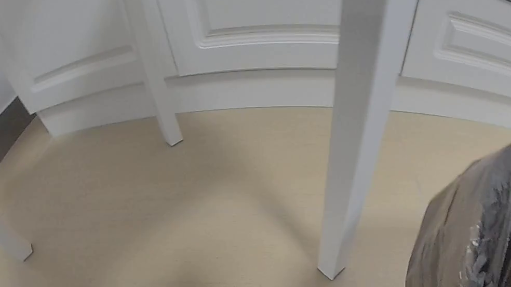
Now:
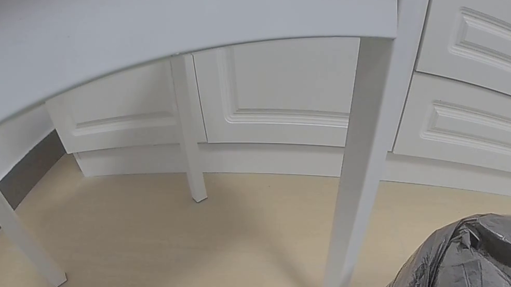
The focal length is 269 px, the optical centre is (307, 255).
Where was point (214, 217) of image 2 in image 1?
[192, 161]
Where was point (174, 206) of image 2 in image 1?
[146, 154]
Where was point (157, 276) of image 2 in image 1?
[128, 237]
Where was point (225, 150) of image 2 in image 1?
[200, 84]
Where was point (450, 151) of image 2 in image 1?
[469, 74]
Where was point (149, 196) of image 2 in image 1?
[119, 147]
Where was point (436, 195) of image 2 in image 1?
[453, 127]
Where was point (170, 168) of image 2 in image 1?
[141, 113]
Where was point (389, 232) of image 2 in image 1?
[401, 167]
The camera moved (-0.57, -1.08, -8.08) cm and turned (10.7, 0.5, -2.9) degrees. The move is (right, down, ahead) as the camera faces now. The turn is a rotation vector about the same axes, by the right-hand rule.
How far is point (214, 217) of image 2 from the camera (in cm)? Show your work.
In image 1: (192, 161)
Lens distortion: too large to triangulate
Depth by eye ≈ 51.6 cm
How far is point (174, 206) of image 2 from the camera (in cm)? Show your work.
In image 1: (146, 154)
Lens distortion: too large to triangulate
Depth by eye ≈ 53.2 cm
